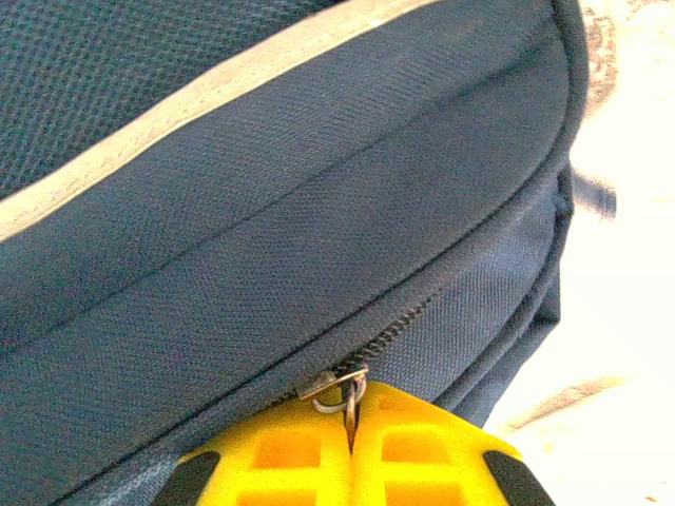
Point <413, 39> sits 7.7 centimeters from the camera.
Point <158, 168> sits 6.9 centimeters from the camera.
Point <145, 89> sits 7.0 centimeters from the camera.
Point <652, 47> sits 32.7 centimeters from the camera.
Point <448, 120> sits 8.0 centimeters from the camera.
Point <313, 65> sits 7.4 centimeters from the camera.
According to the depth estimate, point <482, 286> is 9.9 centimeters from the camera.
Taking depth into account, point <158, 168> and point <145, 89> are 1.4 centimeters apart.
